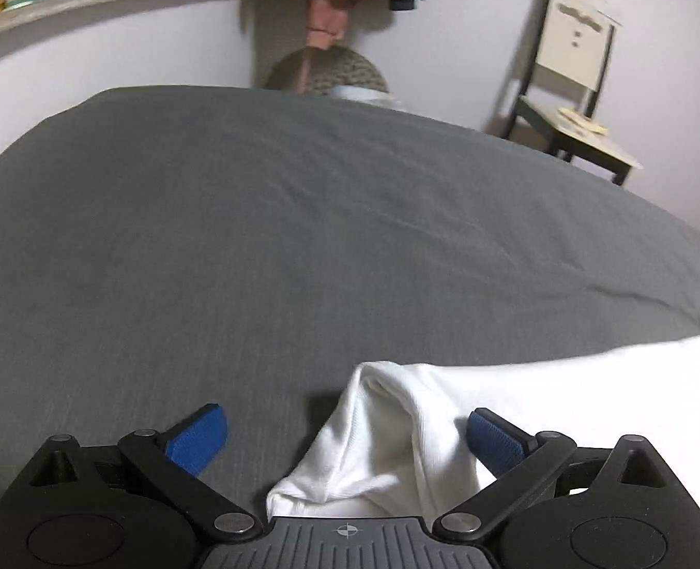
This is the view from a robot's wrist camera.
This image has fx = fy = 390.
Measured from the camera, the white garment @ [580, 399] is 18.4cm away.
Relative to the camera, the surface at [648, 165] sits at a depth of 142.1cm.
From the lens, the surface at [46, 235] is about 19.5cm away.
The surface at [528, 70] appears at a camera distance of 126.6cm.
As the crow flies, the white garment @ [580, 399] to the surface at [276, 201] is 23.1cm.
